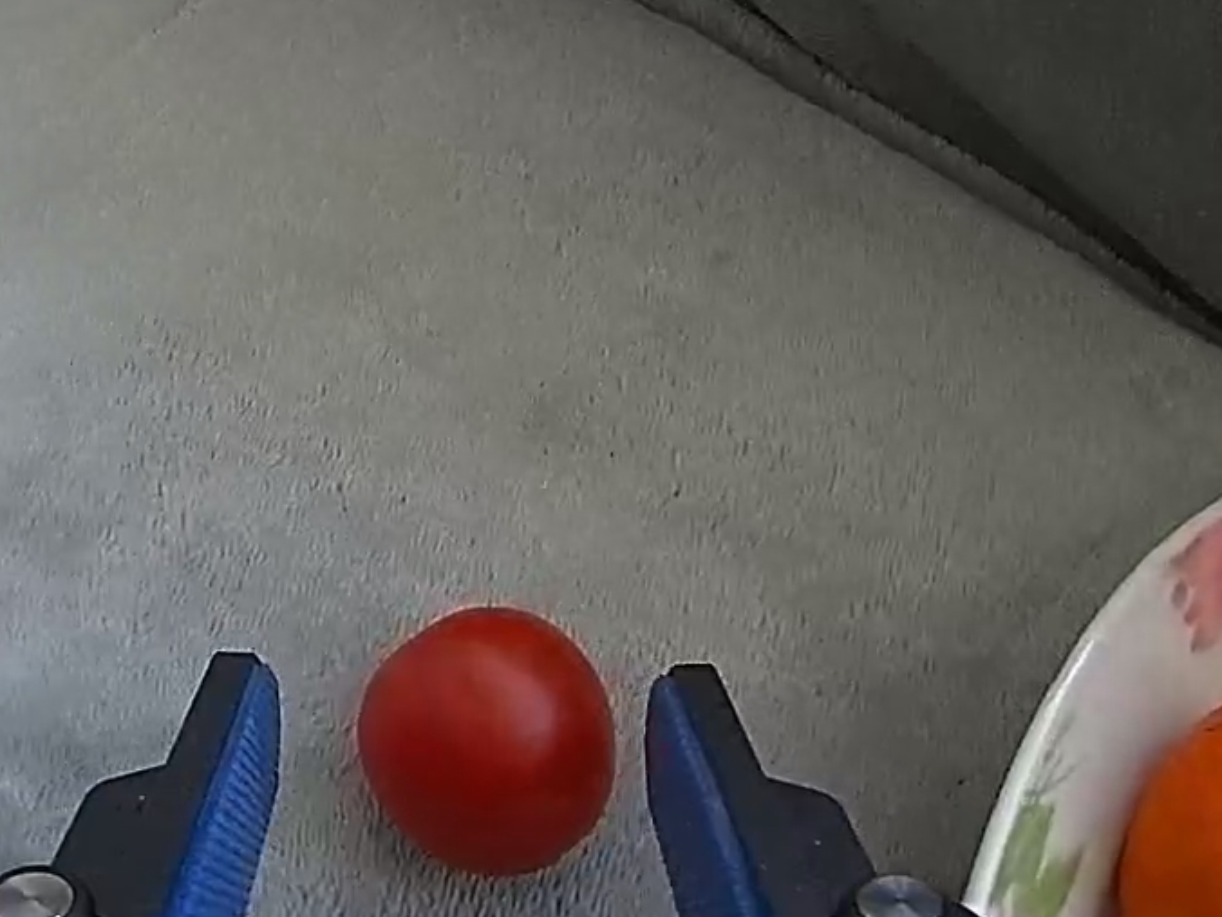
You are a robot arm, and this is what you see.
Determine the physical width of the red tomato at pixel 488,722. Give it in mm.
~30 millimeters.

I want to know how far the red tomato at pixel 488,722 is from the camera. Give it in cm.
~12.4 centimeters.

